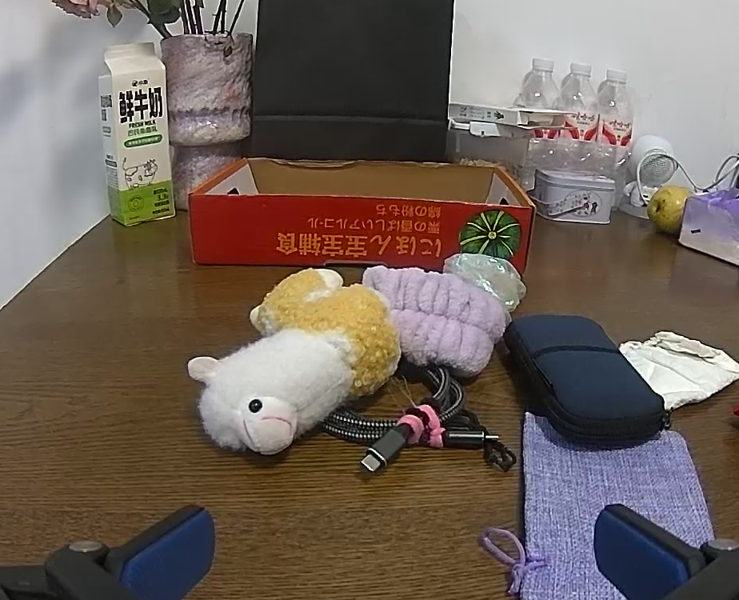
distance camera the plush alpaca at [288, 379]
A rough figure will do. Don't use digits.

Two hundred ninety millimetres

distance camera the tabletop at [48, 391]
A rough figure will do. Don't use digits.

Three hundred fifty-four millimetres

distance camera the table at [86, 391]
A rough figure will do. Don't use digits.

Three hundred fifty-five millimetres

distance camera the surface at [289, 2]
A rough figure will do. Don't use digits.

Six hundred ninety-seven millimetres

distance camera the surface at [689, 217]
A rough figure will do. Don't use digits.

Seven hundred three millimetres

